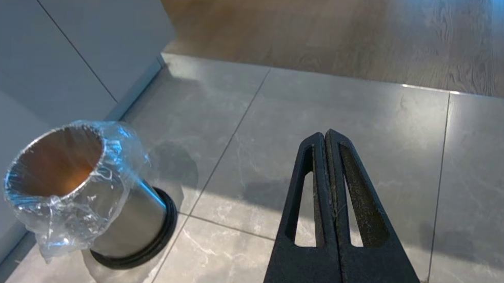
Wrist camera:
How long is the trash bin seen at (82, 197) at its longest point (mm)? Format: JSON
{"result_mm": 351}
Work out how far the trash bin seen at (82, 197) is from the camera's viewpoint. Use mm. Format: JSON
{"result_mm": 581}
